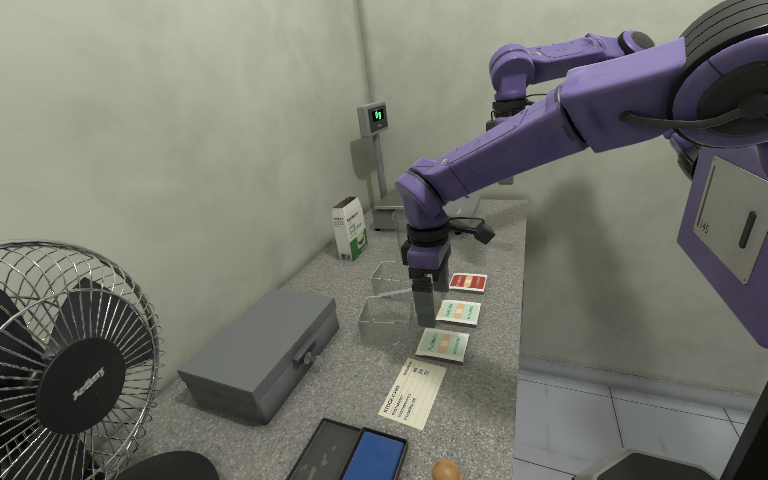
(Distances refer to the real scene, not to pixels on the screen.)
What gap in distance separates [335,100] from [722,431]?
6.336ft

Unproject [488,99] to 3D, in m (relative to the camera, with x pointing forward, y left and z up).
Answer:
(1.216, -0.382, 0.513)

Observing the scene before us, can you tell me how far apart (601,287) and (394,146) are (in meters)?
1.034

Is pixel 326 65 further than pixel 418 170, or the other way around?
pixel 326 65

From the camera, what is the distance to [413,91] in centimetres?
130.1

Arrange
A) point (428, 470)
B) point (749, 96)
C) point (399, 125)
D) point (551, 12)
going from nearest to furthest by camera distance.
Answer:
point (749, 96) < point (428, 470) < point (551, 12) < point (399, 125)

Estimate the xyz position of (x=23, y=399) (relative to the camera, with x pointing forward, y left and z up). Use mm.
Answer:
(276, 299, -132)

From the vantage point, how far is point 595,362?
1.517 meters

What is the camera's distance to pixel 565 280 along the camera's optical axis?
140.3cm

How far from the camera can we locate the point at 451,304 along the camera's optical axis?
74.8 centimetres

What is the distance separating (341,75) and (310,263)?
667mm

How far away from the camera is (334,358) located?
65.5 centimetres

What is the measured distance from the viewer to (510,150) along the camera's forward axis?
36.3cm

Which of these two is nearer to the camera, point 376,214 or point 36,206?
point 36,206

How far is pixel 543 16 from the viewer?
1056mm

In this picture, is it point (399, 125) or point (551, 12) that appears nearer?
point (551, 12)

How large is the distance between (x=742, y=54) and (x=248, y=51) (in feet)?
2.802

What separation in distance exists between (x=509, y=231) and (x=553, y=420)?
0.934 meters

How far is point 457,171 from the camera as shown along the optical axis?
41.9cm

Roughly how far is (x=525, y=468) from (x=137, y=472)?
4.298 feet

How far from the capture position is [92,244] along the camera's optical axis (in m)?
0.520

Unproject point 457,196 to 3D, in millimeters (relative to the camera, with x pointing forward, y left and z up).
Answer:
(447, -99, 58)

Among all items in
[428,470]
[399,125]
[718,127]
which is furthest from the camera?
[399,125]
